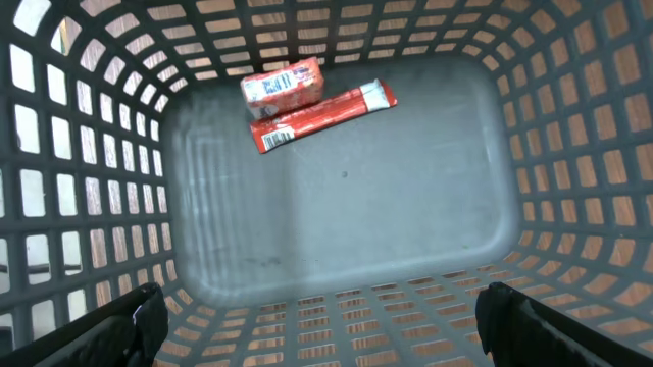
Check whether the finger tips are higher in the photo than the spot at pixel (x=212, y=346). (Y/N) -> Y.
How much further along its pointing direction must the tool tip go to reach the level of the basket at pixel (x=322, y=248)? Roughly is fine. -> The basket at pixel (x=322, y=248) is 21 cm ahead.
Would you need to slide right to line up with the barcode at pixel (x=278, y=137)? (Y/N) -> N
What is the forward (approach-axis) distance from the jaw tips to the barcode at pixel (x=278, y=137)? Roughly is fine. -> Still 26 cm.
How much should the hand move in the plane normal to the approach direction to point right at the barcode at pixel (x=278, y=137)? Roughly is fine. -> The gripper should go 5 cm left and 3 cm down.
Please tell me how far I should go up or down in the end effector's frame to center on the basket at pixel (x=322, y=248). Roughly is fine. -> The gripper's vertical error to the basket at pixel (x=322, y=248), expressed in its own frame, is 14 cm down.
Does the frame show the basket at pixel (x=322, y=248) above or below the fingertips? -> In the frame, the basket at pixel (x=322, y=248) is above the fingertips.
